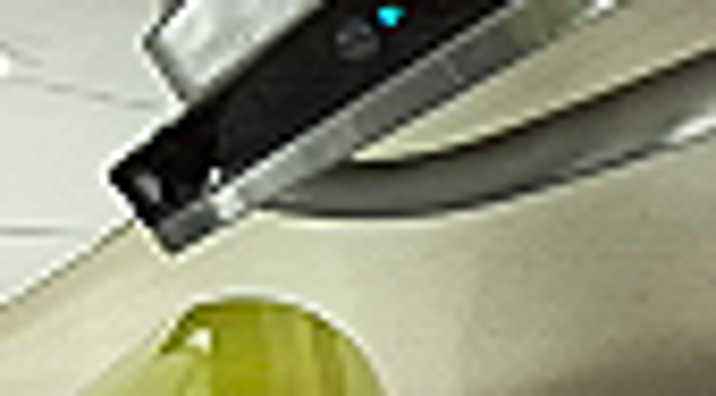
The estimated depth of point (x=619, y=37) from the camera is 90.7 centimetres.
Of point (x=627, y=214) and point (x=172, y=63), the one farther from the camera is point (x=627, y=214).
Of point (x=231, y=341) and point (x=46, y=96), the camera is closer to point (x=231, y=341).
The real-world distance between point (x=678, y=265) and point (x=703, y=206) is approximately 6.6 centimetres.
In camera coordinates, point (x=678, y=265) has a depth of 83.6 centimetres.
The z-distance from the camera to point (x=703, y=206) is 82.8 centimetres.
